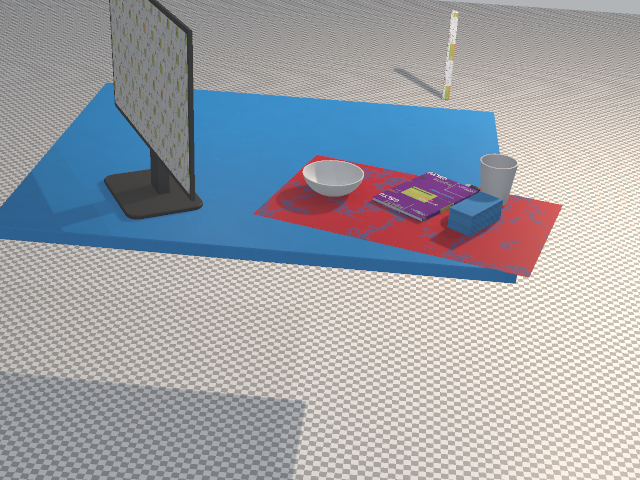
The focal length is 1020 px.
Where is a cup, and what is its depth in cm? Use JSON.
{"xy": [497, 175], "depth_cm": 221.4}
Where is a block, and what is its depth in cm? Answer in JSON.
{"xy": [475, 213], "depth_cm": 212.0}
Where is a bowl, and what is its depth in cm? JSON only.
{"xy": [333, 177], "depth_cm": 233.1}
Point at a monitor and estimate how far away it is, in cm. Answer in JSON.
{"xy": [154, 107], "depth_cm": 209.5}
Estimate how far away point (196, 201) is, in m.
2.196
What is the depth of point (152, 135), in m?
2.145
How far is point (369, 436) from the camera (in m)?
2.627
